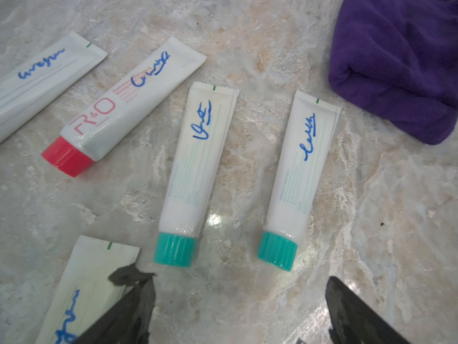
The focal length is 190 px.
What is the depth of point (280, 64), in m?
0.21
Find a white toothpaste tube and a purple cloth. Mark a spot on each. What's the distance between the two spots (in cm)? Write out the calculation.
White toothpaste tube: at (91, 134), depth ≈ 15.7 cm
Purple cloth: at (410, 49), depth ≈ 20.1 cm
Difference in the image plane ≈ 31.3 cm
Depth difference = 20.1 - 15.7 = 4.4 cm
Straight-line distance = √(difference in the image plane² + depth difference²) = √(31.3² + 4.4²) = 31.6 cm
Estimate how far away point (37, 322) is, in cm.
14.2
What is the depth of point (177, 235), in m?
0.14
